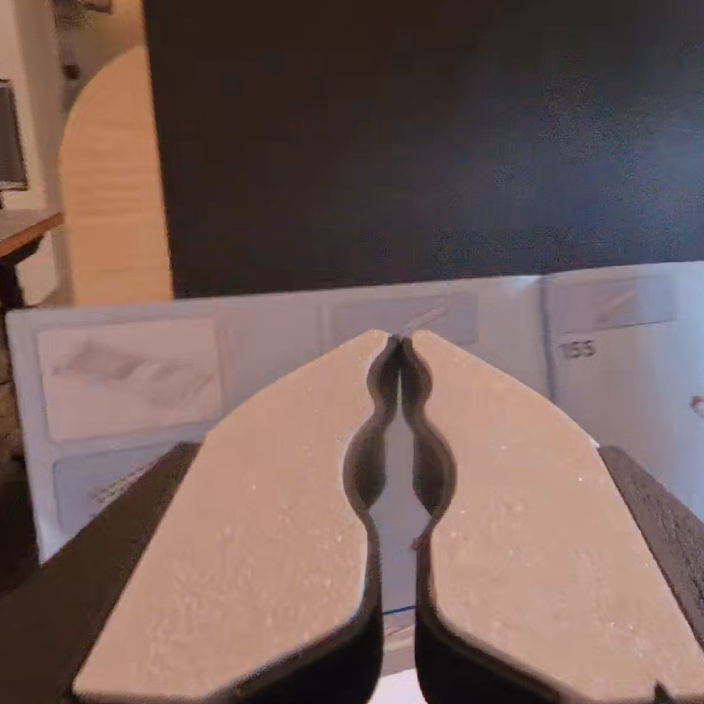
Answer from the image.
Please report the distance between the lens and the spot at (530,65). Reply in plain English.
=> From where the picture was taken, the spot at (530,65) is about 27.2 centimeters away.
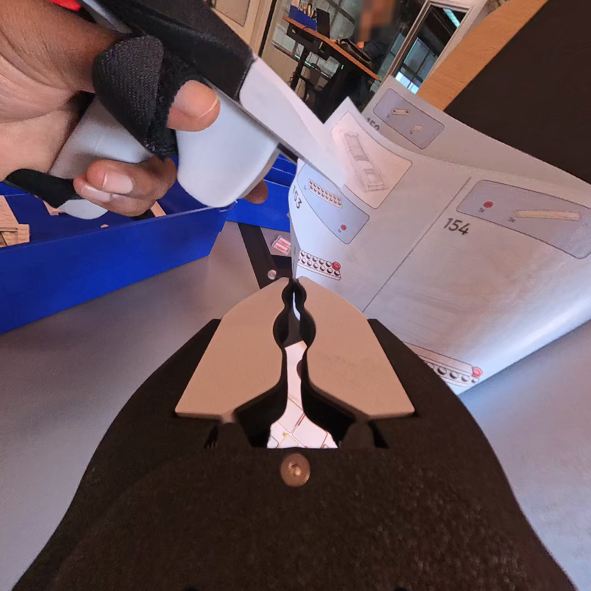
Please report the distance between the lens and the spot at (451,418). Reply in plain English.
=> From where the picture was taken, the spot at (451,418) is about 6.2 centimeters away.
